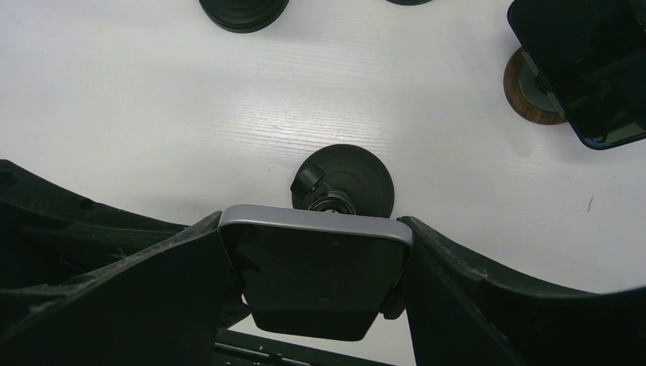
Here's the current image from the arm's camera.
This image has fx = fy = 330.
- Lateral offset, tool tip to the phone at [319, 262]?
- right 0.2 cm
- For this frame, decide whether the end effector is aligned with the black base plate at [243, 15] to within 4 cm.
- no
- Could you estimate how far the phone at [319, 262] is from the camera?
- 12.2 cm
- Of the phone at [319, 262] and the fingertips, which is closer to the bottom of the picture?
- the phone at [319, 262]
